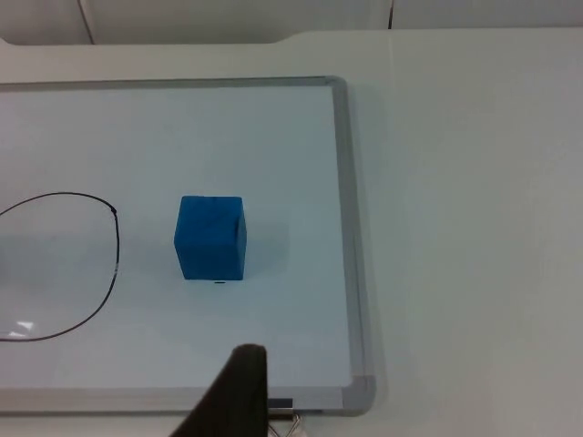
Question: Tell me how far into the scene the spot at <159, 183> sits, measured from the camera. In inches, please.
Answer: Roughly 20.7 inches.

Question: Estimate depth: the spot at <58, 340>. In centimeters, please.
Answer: Roughly 42.0 centimeters.

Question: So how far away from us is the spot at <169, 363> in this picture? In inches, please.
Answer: Roughly 15.9 inches.

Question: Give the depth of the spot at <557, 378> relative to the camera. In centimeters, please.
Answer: Roughly 39.0 centimeters.

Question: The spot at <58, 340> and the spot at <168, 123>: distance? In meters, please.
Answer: Roughly 0.261 meters.

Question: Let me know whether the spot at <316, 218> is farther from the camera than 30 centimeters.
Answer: Yep.

